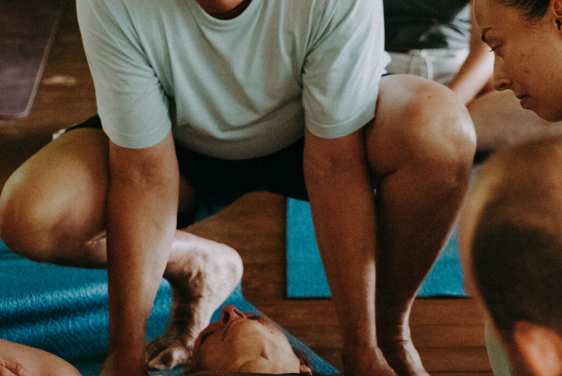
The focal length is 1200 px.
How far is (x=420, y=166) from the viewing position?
2056 mm

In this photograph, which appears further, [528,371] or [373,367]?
[373,367]

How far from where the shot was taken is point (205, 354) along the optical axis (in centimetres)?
186

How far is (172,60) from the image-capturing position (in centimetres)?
198

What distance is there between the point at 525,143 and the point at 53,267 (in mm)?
1863

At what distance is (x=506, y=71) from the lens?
5.60ft

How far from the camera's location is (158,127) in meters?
2.02

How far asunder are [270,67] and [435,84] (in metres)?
0.31

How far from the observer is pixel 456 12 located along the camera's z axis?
122 inches

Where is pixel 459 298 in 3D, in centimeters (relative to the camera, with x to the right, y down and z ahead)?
(37, 23, 246)

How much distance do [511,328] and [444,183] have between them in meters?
1.27

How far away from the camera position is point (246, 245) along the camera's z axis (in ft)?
8.94

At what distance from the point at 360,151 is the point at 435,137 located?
0.42 ft

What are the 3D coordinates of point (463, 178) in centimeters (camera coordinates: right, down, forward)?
(32, -2, 209)

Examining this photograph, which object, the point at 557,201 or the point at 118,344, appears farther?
the point at 118,344

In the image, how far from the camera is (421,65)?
2948 mm

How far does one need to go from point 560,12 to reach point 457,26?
151cm

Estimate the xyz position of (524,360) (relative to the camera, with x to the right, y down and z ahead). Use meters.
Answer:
(0.17, 0.12, 0.84)

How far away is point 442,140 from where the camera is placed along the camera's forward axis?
2.06 m

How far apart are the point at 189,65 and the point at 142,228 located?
286 mm

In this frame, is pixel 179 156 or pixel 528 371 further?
pixel 179 156
